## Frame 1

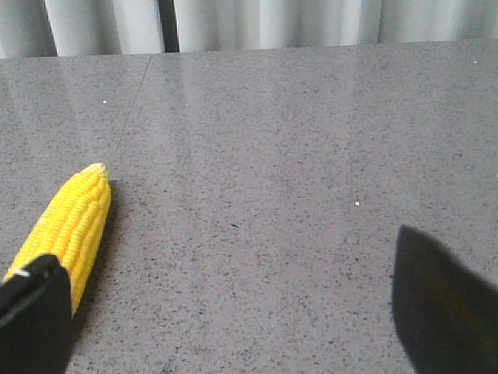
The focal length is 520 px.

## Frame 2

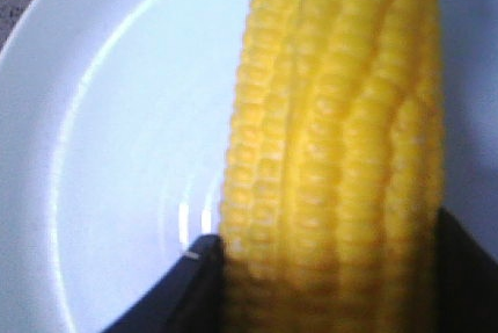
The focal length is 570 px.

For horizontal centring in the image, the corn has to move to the left.
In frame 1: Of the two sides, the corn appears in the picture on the left.
